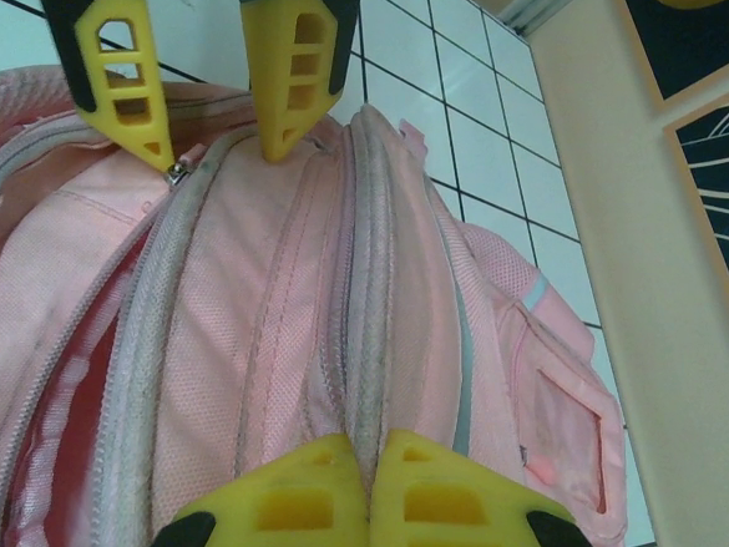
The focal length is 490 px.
Question: Tell me whether the point at (x=334, y=9) is closer to the camera than the point at (x=634, y=369). Return a boolean.
Answer: true

Question: Tell me whether the point at (x=452, y=475) is closer to the camera than the point at (x=142, y=312). Return a boolean.
Answer: true

Question: Tell me whether the point at (x=482, y=82) is closer to the camera than the point at (x=132, y=236). Return a boolean.
Answer: false

